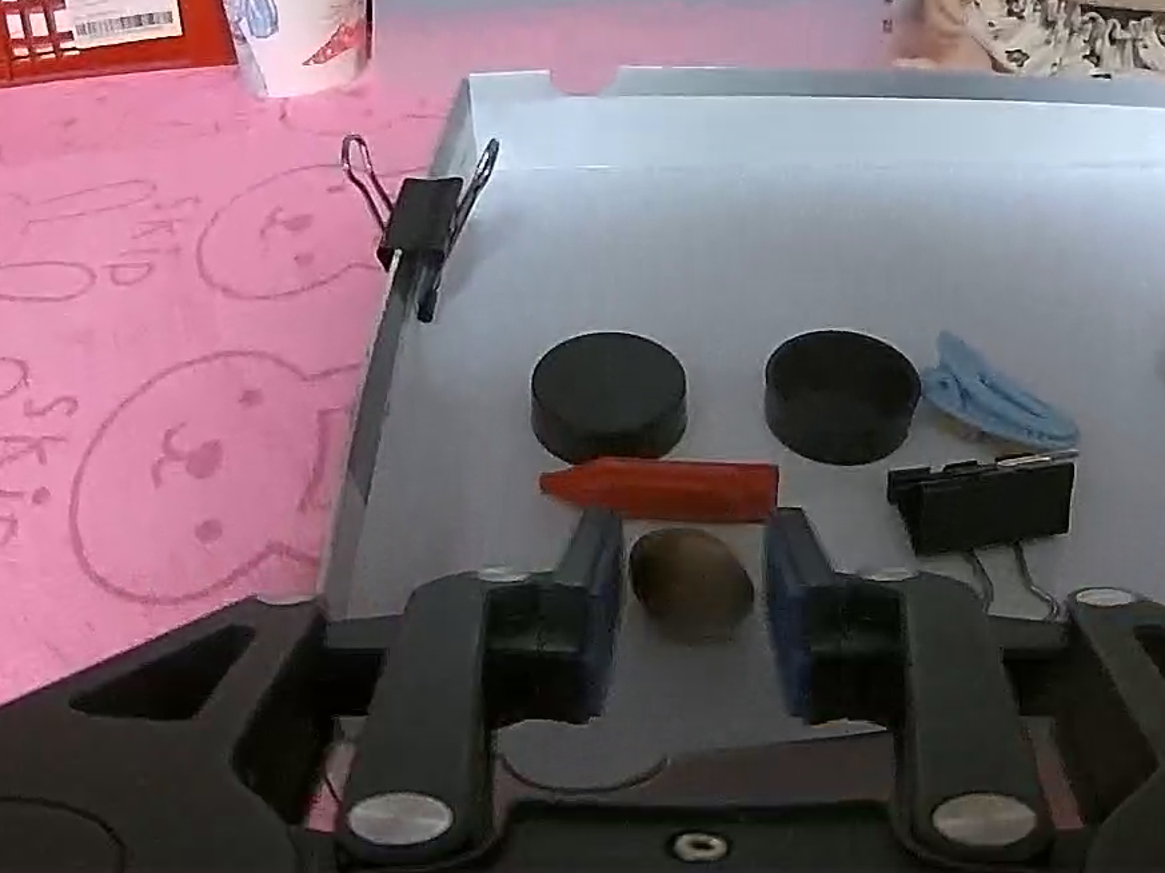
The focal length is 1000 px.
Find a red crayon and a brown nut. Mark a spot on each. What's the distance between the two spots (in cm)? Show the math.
Red crayon: at (662, 491), depth: about 19.0 cm
Brown nut: at (693, 581), depth: about 17.1 cm
Gap in the image plane: about 1.4 cm
Depth gap = 19.0 - 17.1 = 1.9 cm
Total distance = sqrt(gap in the image plane^2 + depth gap^2) = sqrt(1.4^2 + 1.9^2) = 2.4 cm
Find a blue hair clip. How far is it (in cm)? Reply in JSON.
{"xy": [1000, 391], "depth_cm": 21.4}
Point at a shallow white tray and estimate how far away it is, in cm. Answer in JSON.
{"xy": [840, 251], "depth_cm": 27.6}
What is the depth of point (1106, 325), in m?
0.252
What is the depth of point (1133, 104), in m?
0.323
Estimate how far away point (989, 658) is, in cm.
8.2
